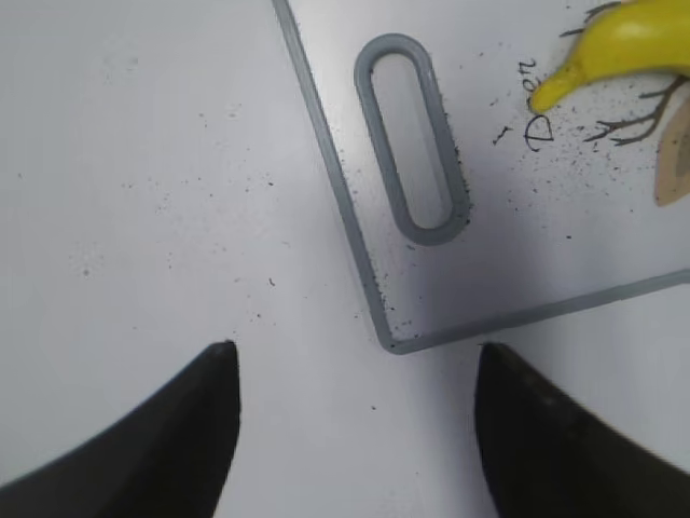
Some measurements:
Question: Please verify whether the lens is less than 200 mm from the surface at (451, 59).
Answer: No

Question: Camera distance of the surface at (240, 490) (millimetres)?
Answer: Approximately 334 mm

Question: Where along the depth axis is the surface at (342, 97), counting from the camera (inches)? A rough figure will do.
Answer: Approximately 11 in

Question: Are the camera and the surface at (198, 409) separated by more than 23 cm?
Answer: No

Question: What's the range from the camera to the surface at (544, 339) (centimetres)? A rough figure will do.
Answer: Approximately 30 cm

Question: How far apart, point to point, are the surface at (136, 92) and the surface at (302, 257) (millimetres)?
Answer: Approximately 125 mm

